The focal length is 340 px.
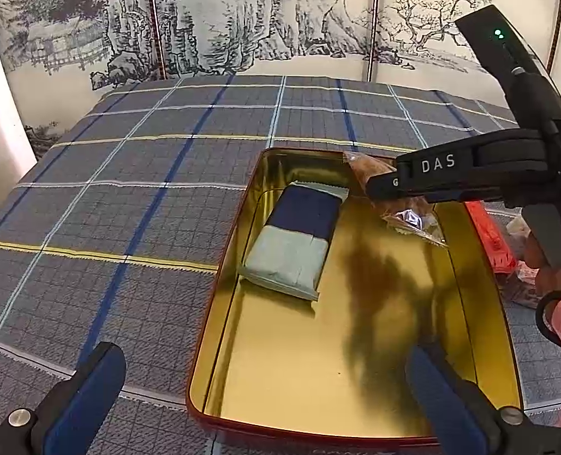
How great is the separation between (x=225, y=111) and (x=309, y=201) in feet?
0.904

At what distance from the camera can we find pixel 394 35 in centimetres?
65.9

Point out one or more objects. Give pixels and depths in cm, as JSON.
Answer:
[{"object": "packet", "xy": [415, 221], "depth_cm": 20.6}, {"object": "checked tablecloth", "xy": [105, 216], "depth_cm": 30.5}]

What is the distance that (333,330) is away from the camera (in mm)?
221

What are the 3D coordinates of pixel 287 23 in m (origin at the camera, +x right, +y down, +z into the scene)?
(0.020, -0.459, 0.654)

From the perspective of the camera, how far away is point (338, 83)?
23.65 inches

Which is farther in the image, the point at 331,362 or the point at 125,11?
the point at 125,11

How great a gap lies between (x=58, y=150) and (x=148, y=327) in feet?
1.237

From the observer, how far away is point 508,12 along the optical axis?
0.545 metres

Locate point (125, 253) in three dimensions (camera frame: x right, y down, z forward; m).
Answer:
(-0.134, 0.021, 0.269)

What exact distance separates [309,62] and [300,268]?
64.1 cm

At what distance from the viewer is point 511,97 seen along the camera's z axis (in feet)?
0.407

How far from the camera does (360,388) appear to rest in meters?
0.189

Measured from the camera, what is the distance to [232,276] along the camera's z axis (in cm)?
22.8

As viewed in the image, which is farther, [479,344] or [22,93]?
[22,93]

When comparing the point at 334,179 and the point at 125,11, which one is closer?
the point at 334,179

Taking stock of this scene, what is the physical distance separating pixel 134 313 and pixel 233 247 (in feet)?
0.299

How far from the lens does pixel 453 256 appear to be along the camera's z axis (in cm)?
25.6
